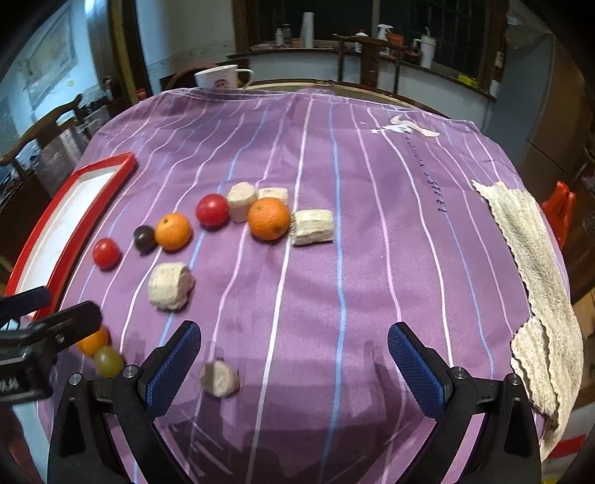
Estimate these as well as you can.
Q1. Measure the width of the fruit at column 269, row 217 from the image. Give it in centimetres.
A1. 3.4 centimetres

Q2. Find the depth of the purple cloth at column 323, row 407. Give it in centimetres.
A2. 11.7 centimetres

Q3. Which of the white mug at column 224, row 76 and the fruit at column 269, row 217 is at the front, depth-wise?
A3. the fruit

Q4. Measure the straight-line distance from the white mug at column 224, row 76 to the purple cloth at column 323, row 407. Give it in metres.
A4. 0.590 metres

